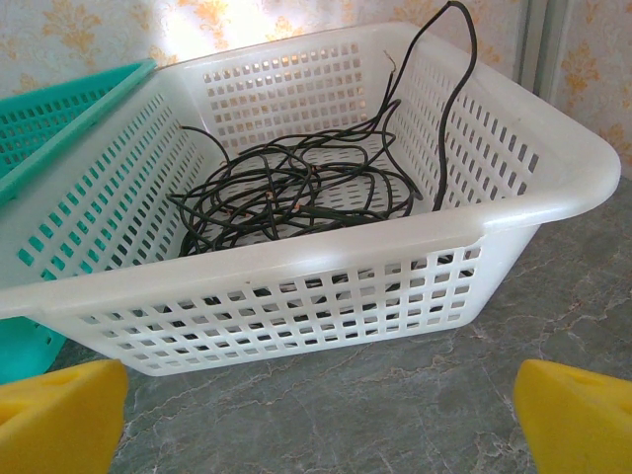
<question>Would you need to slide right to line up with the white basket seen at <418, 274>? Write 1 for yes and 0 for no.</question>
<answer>1</answer>
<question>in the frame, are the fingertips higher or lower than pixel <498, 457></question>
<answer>In the frame, the fingertips appear higher than pixel <498, 457>.</answer>
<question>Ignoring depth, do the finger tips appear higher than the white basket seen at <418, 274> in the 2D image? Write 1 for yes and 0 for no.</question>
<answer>0.</answer>
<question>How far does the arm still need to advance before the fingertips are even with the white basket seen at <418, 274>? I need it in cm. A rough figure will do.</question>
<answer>Still 7 centimetres.</answer>
